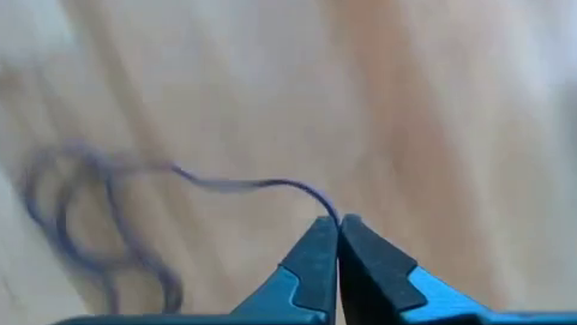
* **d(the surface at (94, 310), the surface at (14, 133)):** 72 millimetres.
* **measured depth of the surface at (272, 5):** 152 millimetres.
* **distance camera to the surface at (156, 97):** 148 millimetres.
